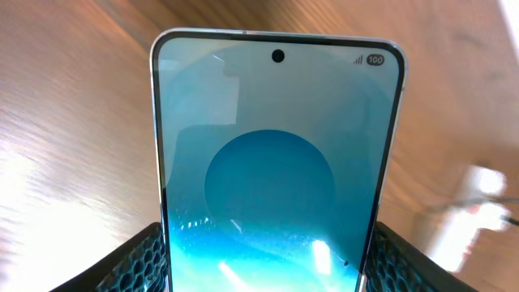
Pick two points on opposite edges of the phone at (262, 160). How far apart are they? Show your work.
Actual size: about 6.8 cm
Edge pixels: (157, 160), (387, 160)
Size in the image = 387 - 157 = 230 px
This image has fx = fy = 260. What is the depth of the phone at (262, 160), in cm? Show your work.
Depth = focal length * actual size / size in the image = 260 * 6.8 / 230 = 7.7 cm
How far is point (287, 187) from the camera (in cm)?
8.0
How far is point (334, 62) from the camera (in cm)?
7.0
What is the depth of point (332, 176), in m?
0.078
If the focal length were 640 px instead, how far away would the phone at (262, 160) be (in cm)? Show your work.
Depth = focal length * actual size / size in the image = 640 * 6.8 / 230 = 18.9 cm
